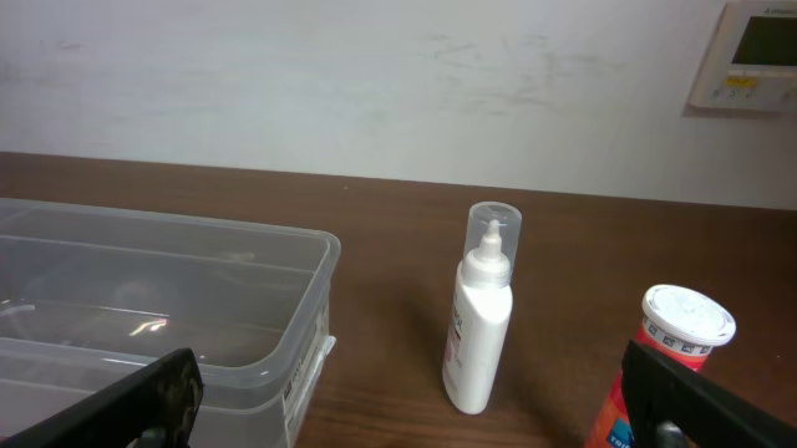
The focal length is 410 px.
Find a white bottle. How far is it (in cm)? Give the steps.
Location: (482, 296)
Endpoints: (452, 312), (507, 321)
Span in pixels = √((507 − 452)² + (321 − 312)²) = 56 px
Real span ≈ 3.5 cm
Distance = focal length × real span ÷ span in pixels = 410 × 3.5 ÷ 56 = 25.6 cm
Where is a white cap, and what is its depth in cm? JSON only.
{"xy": [685, 312], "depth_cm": 17.1}
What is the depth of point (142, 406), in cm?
6.8
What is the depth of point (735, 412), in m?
0.063
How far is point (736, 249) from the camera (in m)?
0.496
